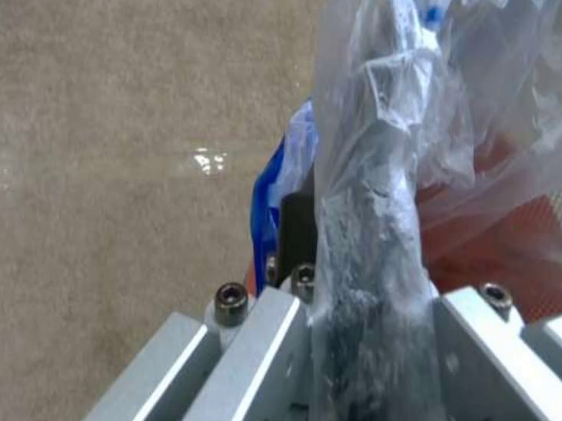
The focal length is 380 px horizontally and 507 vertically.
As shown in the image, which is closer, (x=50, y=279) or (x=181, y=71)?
(x=50, y=279)

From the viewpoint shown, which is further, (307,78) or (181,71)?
(307,78)

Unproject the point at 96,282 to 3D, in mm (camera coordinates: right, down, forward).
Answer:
(-211, 61, 446)

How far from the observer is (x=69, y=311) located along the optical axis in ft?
1.400

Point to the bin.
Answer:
(500, 234)

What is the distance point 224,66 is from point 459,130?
0.525 meters

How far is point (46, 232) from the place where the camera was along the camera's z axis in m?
0.445

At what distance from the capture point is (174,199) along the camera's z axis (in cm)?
51.0

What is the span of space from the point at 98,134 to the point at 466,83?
0.484 m

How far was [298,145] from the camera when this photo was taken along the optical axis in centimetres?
14.6

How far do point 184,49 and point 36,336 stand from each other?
1.182ft

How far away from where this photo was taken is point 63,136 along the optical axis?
487 millimetres

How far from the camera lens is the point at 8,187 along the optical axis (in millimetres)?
446

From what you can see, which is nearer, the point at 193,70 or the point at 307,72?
the point at 193,70

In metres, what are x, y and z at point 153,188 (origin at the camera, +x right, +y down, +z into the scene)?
(-0.168, -0.022, 0.505)

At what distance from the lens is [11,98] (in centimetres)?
47.9

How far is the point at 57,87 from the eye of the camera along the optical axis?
50.5cm

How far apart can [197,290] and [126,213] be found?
115 mm
